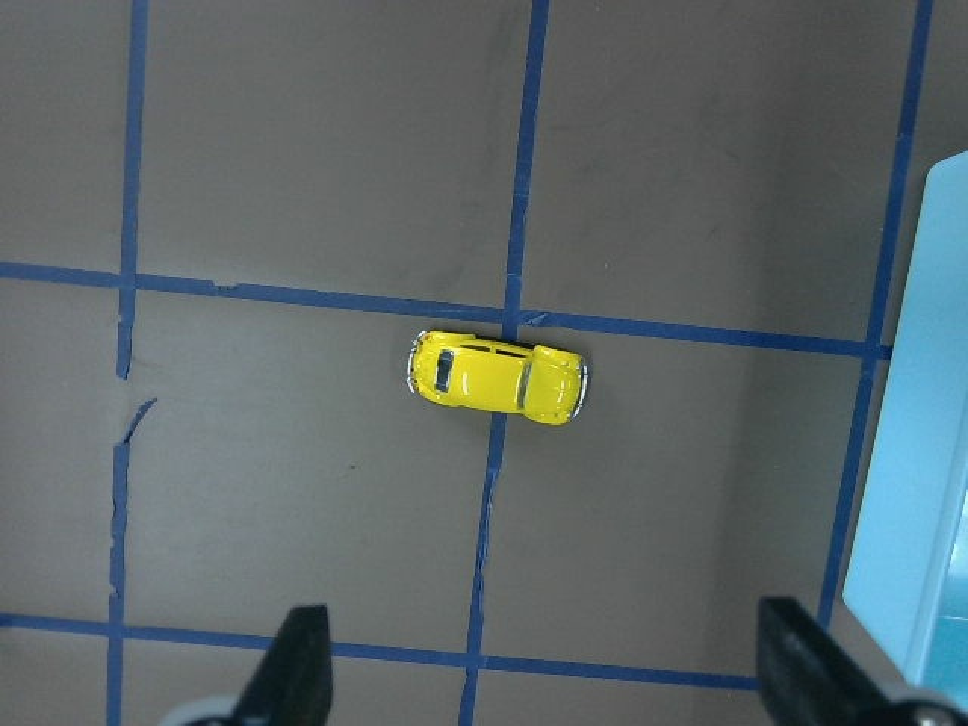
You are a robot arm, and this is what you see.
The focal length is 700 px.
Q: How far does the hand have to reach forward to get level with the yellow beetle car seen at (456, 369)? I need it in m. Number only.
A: 0.274
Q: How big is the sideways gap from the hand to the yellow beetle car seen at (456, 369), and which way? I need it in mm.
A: left by 32
